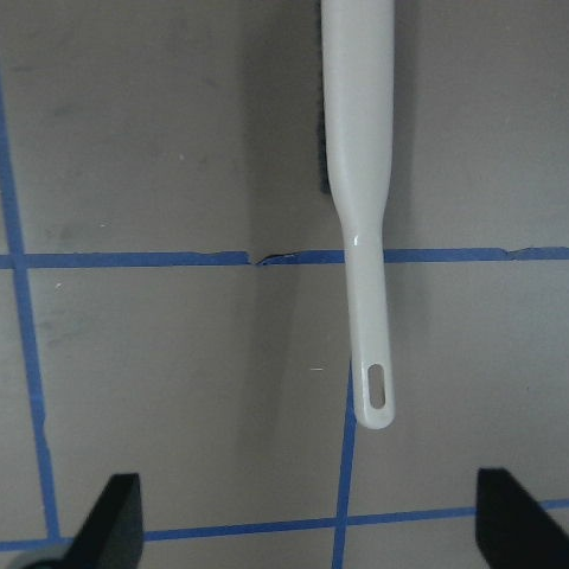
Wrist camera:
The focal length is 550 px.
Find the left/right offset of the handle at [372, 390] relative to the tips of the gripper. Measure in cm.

right 5.4

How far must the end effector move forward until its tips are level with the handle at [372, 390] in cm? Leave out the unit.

18.0

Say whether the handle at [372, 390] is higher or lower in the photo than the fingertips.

higher

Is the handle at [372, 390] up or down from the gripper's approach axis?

down

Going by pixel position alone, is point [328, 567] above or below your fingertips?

below

